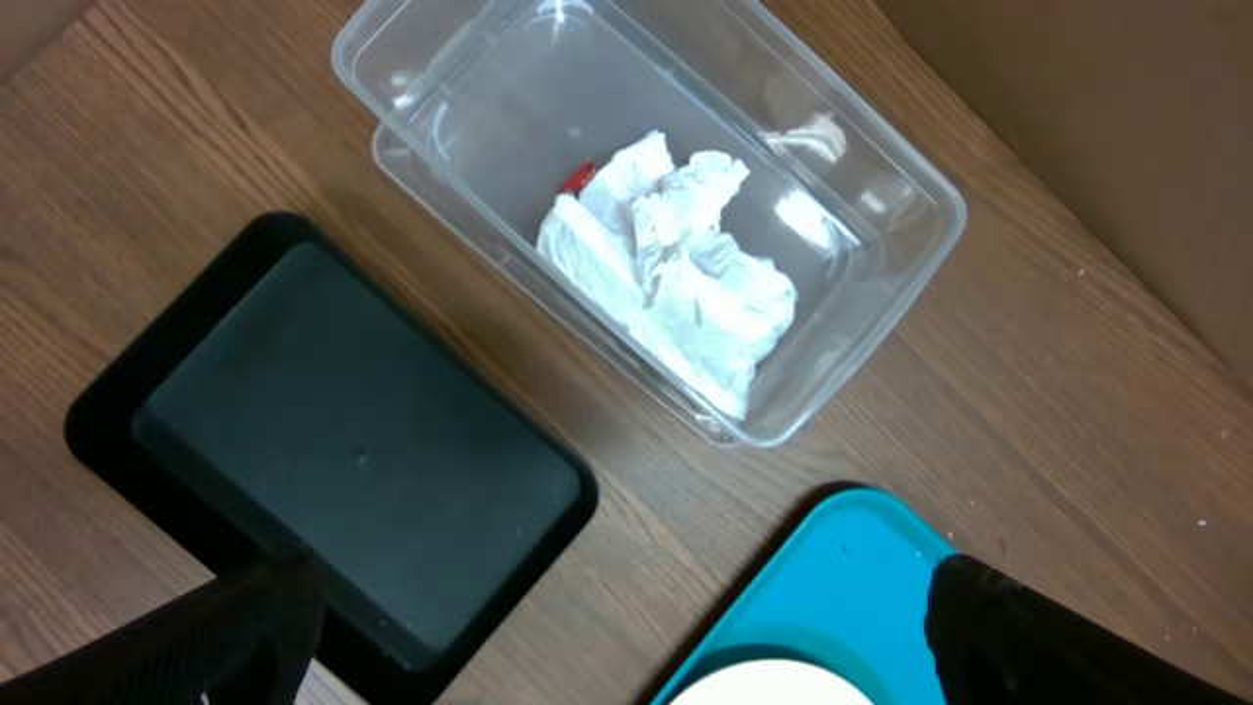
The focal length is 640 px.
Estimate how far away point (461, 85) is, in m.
0.43
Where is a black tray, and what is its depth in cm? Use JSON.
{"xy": [288, 423], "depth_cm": 40.4}
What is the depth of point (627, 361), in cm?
42.9
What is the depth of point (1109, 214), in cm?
45.4
